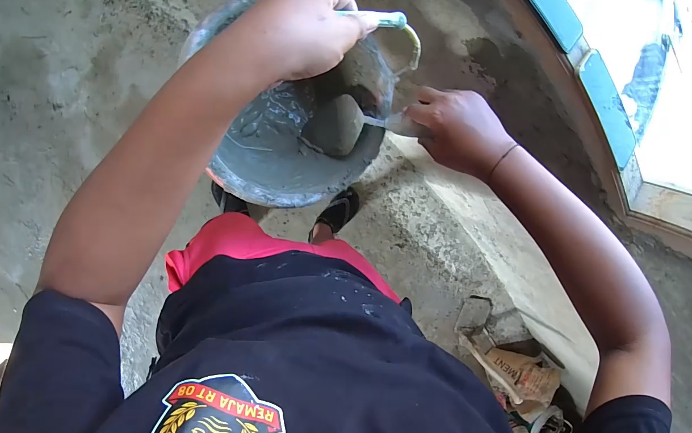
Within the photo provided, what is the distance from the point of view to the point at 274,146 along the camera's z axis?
1.861 feet

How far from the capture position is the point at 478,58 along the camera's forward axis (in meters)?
0.500

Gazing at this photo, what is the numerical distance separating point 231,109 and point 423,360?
25.1 centimetres

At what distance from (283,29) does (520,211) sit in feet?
0.940

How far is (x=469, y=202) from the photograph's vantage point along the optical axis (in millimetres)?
1136

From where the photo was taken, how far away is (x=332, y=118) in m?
0.524

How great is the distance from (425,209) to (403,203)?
9.9cm

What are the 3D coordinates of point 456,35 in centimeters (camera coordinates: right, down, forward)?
(18.8, -29.2, 48.9)

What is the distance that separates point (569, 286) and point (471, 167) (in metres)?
0.163

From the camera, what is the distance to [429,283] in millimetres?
1524

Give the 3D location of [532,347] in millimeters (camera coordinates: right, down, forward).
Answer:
(1137, 704, 1748)

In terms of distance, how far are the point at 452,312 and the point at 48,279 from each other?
1.629 meters

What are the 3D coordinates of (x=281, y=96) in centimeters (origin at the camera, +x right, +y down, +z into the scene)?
(-10.5, -21.2, 58.3)

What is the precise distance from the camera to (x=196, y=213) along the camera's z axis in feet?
4.043

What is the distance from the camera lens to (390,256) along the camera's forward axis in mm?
1476

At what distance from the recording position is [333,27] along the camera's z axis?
198 mm

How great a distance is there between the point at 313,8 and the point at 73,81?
136.6cm

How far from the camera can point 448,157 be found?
0.384 m
